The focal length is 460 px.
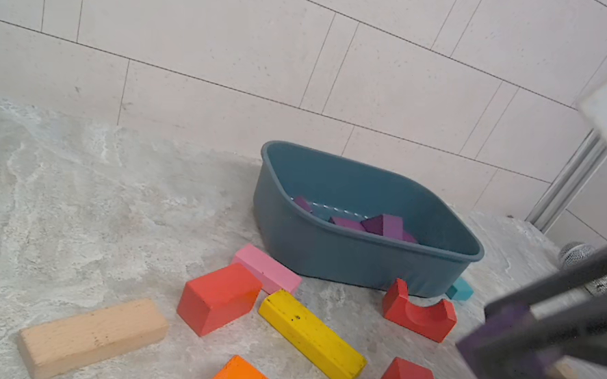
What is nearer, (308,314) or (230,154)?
(308,314)

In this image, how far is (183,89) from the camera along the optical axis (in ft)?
2.060

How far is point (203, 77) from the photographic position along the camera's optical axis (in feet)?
2.071

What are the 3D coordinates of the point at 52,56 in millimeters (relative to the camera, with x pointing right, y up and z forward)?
(-308, 149, 544)

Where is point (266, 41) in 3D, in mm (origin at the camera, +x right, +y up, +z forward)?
(-56, 185, 645)

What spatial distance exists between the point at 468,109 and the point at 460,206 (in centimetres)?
19.3

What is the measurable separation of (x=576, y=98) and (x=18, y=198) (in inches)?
37.80

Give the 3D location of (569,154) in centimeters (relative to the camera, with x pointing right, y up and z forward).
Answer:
(54.3, 6.0, 102.7)

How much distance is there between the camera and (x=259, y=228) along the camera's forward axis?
50.2 cm

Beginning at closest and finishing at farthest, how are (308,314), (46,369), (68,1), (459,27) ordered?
(46,369) → (308,314) → (68,1) → (459,27)

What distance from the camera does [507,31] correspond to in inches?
31.58

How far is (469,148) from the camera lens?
35.63 inches

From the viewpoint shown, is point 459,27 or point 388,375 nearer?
point 388,375

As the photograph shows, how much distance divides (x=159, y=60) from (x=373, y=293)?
38.5 cm

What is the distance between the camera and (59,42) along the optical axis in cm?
54.0

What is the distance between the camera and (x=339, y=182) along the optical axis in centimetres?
63.5

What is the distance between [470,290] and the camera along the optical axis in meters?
0.591

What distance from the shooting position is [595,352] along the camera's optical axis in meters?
0.212

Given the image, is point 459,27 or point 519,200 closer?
point 459,27

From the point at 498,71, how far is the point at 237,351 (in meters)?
0.691

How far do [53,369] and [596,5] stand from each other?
944 mm

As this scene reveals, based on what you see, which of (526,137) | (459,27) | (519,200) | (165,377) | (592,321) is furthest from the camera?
(519,200)

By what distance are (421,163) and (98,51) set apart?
573 millimetres
